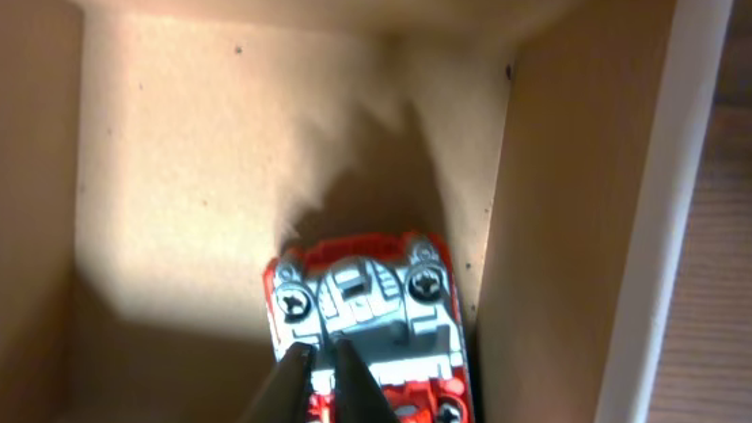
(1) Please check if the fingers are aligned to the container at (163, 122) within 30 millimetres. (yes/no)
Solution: no
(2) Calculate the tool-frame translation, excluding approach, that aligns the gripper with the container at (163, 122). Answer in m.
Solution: left: 0.067, up: 0.029
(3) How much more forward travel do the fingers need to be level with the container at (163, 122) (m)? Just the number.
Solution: 0.113
